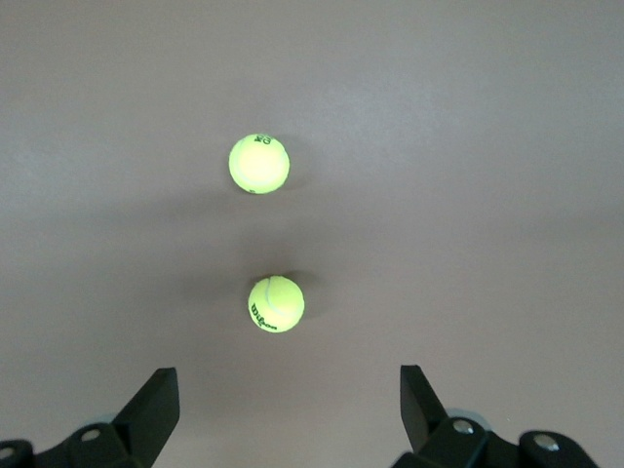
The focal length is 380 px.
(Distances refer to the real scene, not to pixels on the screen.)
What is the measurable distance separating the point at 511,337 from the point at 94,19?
65.2 cm

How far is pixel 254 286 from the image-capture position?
19.31 inches

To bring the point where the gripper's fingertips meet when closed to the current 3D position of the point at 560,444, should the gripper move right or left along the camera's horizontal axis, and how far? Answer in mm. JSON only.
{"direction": "right", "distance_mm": 72}

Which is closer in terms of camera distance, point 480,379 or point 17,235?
point 17,235

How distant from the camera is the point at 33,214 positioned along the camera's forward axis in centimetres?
46.5

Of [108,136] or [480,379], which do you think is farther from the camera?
[480,379]

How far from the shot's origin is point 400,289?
49.5 cm

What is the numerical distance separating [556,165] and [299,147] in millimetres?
320

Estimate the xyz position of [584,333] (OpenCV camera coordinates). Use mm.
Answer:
(372, 135, 513)

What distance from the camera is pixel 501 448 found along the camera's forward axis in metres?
0.102

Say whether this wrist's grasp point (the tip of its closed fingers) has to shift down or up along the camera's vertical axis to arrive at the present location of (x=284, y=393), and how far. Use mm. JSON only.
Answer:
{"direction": "down", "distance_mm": 160}

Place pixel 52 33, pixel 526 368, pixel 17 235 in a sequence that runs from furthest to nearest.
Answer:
pixel 526 368 > pixel 17 235 > pixel 52 33

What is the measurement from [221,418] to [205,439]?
4.2 centimetres

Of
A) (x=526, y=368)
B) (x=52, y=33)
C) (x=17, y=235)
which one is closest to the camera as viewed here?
(x=52, y=33)

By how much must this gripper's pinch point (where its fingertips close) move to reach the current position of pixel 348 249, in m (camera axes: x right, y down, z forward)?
(0.055, -0.042, 0.319)

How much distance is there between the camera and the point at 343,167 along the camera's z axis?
1.514 ft

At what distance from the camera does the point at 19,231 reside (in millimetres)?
469

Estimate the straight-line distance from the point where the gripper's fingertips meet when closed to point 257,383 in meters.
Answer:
0.389

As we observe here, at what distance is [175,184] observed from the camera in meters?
0.462

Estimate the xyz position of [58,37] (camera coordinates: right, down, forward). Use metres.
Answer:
(-0.290, -0.225, 0.425)

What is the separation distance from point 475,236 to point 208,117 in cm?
36.3

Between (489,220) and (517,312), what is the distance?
0.135m

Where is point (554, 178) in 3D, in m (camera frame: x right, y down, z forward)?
(0.301, -0.071, 0.469)

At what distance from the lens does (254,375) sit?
51.6 cm

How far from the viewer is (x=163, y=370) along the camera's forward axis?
150mm

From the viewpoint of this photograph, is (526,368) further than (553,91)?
Yes

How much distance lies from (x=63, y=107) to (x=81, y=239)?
6.25 inches
